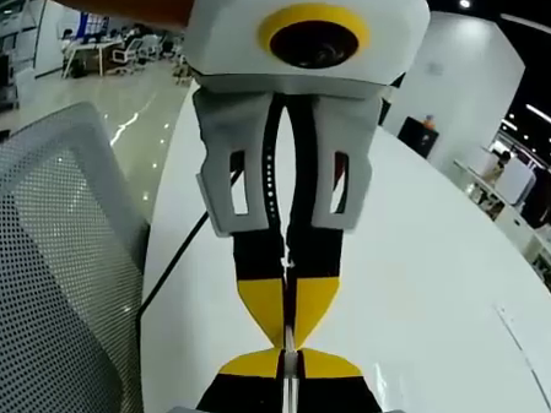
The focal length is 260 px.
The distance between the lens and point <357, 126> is 11.0 centimetres.
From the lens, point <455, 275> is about 40.6 centimetres away.
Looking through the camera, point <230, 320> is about 22.3 centimetres away.
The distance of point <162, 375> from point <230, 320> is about 8.4 centimetres.
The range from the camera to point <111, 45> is 361.9 centimetres.
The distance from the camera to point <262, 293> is 12.5 centimetres.
